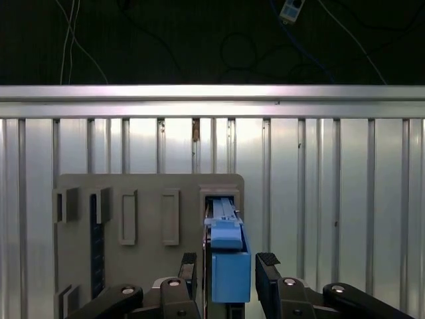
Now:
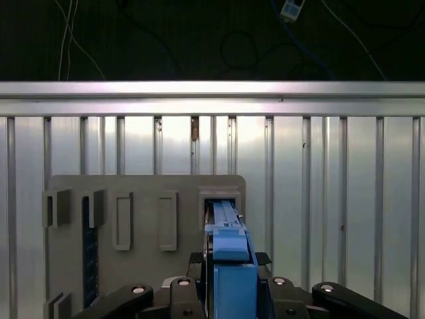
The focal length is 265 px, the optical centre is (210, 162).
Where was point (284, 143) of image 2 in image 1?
[281, 144]
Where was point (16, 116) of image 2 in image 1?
[26, 118]
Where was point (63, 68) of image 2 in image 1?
[65, 69]
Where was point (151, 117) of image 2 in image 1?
[155, 119]
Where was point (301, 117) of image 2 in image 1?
[296, 119]
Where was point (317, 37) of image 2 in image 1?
[315, 39]
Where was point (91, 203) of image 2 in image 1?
[98, 200]
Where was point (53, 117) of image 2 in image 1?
[62, 119]
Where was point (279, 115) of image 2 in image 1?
[276, 117]
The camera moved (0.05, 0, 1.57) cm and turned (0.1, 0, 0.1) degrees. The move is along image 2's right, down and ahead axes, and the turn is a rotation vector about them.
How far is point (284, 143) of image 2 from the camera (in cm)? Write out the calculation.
In image 1: (281, 144)
Lens distortion: small
Corrected for the turn = (281, 144) rotated by (-0.1, 0, -0.1) degrees = (281, 144)
Disparity in x = 281 - 284 = -3 px, too small to triangulate
Depth by eye ≈ 28.5 cm
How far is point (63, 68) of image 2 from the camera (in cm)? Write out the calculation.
In image 1: (65, 69)
Lens distortion: small
Corrected for the turn = (65, 69) rotated by (-0.1, 0, -0.1) degrees = (65, 70)
Disparity in x = 65 - 63 = 2 px, too small to triangulate
Depth by eye ≈ 111.3 cm
